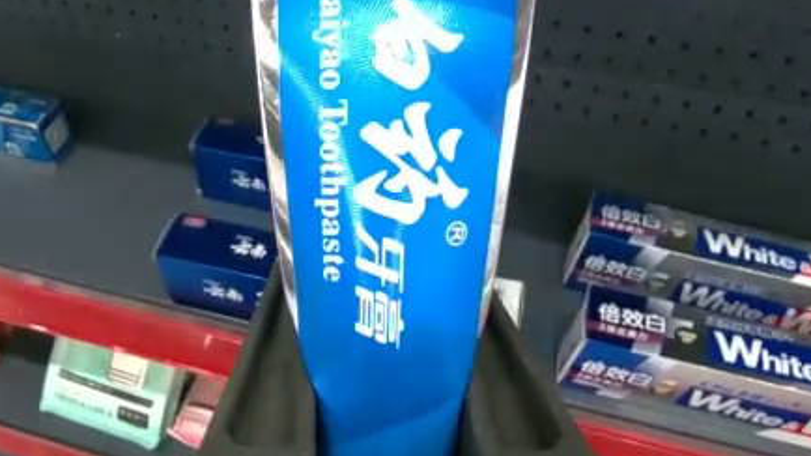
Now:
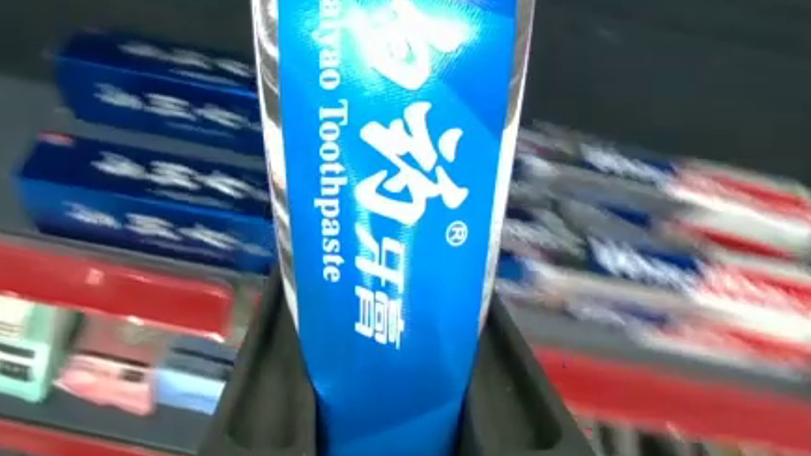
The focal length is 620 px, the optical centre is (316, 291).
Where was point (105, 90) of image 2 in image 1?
[241, 176]
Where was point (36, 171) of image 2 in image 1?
[173, 249]
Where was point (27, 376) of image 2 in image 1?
[145, 424]
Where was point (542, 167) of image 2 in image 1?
[658, 252]
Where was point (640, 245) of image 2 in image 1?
[765, 334]
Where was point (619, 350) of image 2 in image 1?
[741, 444]
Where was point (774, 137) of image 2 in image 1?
out of view
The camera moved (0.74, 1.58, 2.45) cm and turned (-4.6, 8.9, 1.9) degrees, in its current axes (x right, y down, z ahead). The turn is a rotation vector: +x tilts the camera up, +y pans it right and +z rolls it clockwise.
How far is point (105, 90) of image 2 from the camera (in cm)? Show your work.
Match in image 1: (241, 176)
Lens distortion: small
Corrected for the turn = (241, 176) rotated by (4.6, -8.9, -1.9) degrees = (133, 123)
Parallax in y = 123 − 90 = 33 px
Pixels from centre = 123 − 291 = -168 px
Depth = (focal length × move down − pixels from centre × move ahead) ÷ parallax = (620 × 1.58 − (-168) × 2.45) ÷ 33 = (979.6 − (-411.6)) ÷ 33 = 1391.2 ÷ 33 = 42.2 cm
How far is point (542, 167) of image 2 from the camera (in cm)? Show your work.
Match in image 1: (658, 252)
Lens distortion: small
Corrected for the turn = (658, 252) rotated by (4.6, -8.9, -1.9) degrees = (542, 197)
Parallax in y = 197 − 167 = 30 px
Pixels from centre = 197 − 291 = -94 px
Depth = (focal length × move down − pixels from centre × move ahead) ÷ parallax = (620 × 1.58 − (-94) × 2.45) ÷ 30 = (979.6 − (-230.3)) ÷ 30 = 1209.9 ÷ 30 = 40.3 cm
